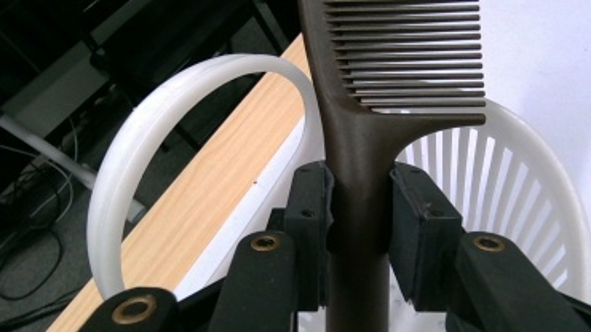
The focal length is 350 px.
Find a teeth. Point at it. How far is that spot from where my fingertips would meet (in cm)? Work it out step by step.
Where the fingertips would meet: pixel (365, 211), depth ≈ 11.2 cm
Teeth: pixel (408, 48), depth ≈ 10.1 cm
Ahead = object depth − fingertip depth = 10.1 − 11.2 = -1.1 cm
Right of the fingertips ≈ 1.2 cm
Down from the fingertips ≈ -4.8 cm
Total distance = √(ahead² + right² + down²) = √((-1.1)² + 1.2² + (-4.8)²) = 5.1 cm
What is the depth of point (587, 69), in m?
0.221
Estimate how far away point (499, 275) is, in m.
0.064
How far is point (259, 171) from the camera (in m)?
0.268
